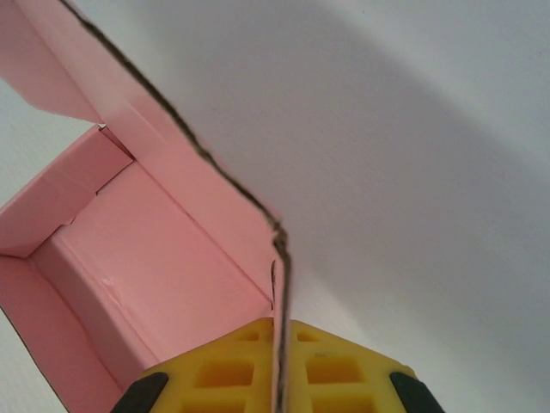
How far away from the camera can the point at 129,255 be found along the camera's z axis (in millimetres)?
212

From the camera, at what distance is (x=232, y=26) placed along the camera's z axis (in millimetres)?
246

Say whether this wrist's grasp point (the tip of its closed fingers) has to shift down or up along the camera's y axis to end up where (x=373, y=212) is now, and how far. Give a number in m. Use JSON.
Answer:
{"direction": "up", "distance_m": 0.032}

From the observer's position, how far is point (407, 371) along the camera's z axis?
0.066 metres

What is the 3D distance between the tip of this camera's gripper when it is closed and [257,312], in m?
0.105

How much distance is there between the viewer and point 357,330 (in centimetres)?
18.8

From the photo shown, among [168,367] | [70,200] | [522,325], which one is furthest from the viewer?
[70,200]

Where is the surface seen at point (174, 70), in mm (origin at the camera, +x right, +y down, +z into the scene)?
(-75, -99, 244)

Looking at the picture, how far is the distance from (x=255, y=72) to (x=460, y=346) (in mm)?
211

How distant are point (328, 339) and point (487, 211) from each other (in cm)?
16.1

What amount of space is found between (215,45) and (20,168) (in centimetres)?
16.8

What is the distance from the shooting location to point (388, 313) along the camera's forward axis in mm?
188

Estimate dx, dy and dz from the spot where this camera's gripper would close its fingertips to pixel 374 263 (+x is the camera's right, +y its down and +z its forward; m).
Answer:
(0.056, -0.002, 0.101)

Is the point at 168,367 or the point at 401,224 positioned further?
the point at 401,224

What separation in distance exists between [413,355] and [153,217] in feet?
0.572

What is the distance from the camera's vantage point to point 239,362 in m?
0.071

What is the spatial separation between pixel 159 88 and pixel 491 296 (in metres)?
0.250

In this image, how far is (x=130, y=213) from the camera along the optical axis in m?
0.219

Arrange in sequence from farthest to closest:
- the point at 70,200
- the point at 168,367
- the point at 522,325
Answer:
the point at 70,200 > the point at 522,325 > the point at 168,367

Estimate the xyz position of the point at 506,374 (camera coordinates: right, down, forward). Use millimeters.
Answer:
(120, 88, 174)

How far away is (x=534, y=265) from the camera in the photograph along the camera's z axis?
0.602 feet

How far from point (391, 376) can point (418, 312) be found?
0.138 m

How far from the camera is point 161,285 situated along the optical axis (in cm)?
20.5

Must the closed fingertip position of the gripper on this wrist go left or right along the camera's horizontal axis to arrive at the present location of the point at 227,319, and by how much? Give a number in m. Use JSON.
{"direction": "left", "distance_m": 0.030}

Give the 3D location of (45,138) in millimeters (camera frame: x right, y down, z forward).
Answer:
(-170, -49, 245)

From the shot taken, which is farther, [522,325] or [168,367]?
[522,325]
